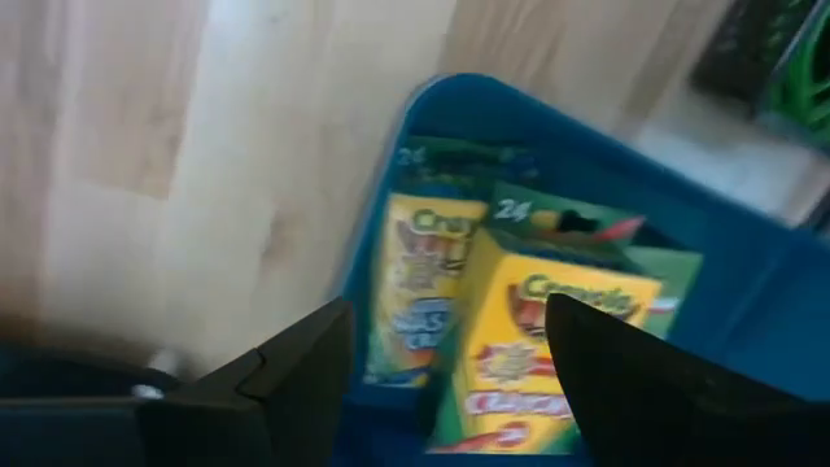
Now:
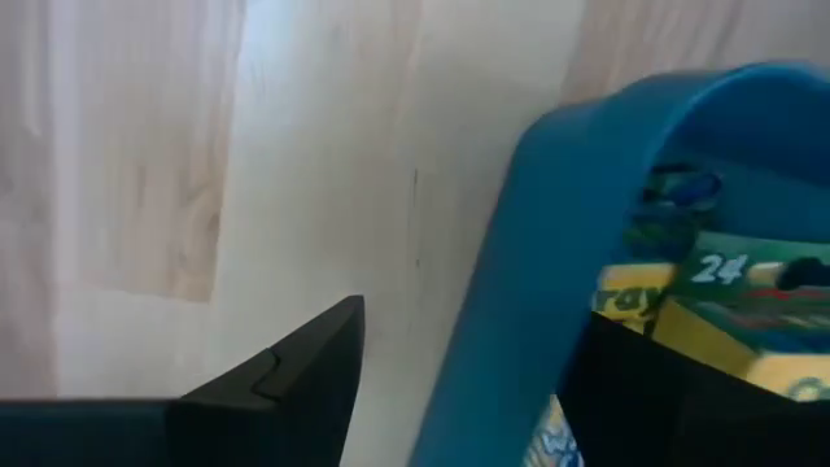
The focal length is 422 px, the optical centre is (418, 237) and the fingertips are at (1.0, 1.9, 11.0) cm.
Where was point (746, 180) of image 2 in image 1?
[560, 159]
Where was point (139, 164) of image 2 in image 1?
[127, 94]
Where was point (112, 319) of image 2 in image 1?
[93, 205]
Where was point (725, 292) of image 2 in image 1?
[515, 226]
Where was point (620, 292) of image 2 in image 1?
[449, 219]
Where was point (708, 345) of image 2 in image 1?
[489, 253]
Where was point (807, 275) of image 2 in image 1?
[573, 223]
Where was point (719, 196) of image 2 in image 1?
[539, 167]
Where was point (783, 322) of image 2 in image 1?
[541, 244]
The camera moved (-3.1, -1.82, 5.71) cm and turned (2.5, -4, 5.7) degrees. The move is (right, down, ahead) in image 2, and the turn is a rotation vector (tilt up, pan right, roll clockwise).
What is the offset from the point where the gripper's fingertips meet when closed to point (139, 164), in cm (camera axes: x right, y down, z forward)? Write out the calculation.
Match in image 1: (127, 94)
Lens distortion: small, but the point shifts too little to triangulate reliably
Estimated depth ≈ 11.5 cm
Right of the camera = (x − centre x) × depth / focal length = (139 − 418) × 11.5 / 422 = -7.6 cm
Down from the camera = (y − centre y) × depth / focal length = (164 − 237) × 11.5 / 422 = -2.0 cm
From the fingertips = (right, down, depth) − fingertips = (-7.6, -2.0, 11.5) − (1.0, 1.9, 11.0) = (-8.6, -3.9, 0.5) cm
Would closing now pinch that exact spot? no
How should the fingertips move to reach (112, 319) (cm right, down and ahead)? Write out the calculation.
Match in image 1: (93, 205)
Lens distortion: small
With the camera's turn undone = (93, 205) rotated by (-2.5, 4, -5.7) degrees = (137, 254)
Disparity in y = 254 − 319 = -65 px
Pixels from centre = 254 − 237 = 17 px
Depth = (focal length × move down − pixels from centre × move ahead) / disparity = (422 × (-1.82) − 17 × 5.71) / (-65) = (-768.04 − 97.07) / (-65) = -865.11 / (-65) = 13.3 cm
Right of the camera ≈ -9.8 cm
Down from the camera ≈ 2.6 cm
From the fingertips = (right, down, depth) − fingertips = (-9.8, 2.6, 13.3) − (1.0, 1.9, 11.0) = (-10.8, 0.7, 2.3) cm
Would closing now pinch that exact spot? no
